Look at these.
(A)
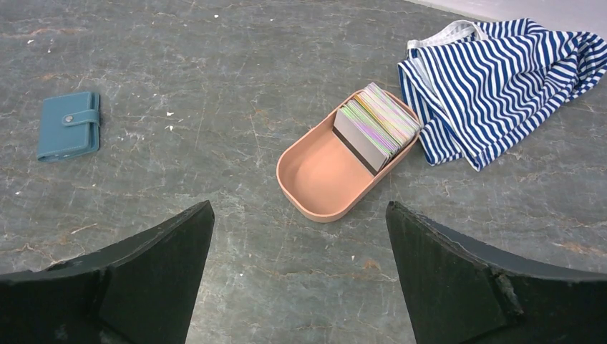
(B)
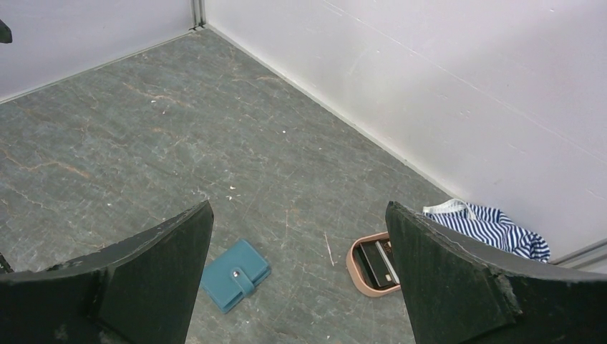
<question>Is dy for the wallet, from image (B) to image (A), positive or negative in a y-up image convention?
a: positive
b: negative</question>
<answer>a</answer>
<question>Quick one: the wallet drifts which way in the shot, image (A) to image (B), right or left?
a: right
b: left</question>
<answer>a</answer>
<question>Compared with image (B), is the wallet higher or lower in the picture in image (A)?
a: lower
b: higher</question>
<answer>b</answer>
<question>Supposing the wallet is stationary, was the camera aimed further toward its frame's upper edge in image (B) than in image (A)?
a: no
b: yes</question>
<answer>b</answer>
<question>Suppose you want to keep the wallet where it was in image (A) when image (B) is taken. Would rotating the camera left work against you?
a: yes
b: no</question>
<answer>a</answer>
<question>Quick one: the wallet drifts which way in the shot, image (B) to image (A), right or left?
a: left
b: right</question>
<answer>a</answer>
